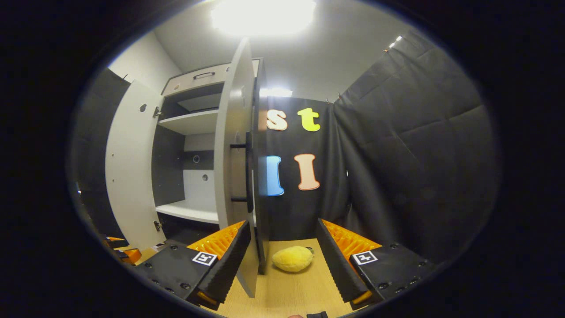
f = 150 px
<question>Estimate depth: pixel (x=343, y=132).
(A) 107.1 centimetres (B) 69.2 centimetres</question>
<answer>(A) 107.1 centimetres</answer>
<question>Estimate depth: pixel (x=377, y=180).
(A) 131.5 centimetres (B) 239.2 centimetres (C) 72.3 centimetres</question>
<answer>(C) 72.3 centimetres</answer>
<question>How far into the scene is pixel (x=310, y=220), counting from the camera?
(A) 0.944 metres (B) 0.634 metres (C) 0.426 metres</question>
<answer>(A) 0.944 metres</answer>
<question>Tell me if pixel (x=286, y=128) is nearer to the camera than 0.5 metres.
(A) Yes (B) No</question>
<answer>(B) No</answer>
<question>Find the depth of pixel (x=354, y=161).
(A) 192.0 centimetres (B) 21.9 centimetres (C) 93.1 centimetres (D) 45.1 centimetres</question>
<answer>(C) 93.1 centimetres</answer>
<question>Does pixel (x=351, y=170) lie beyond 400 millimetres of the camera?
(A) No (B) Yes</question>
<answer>(B) Yes</answer>
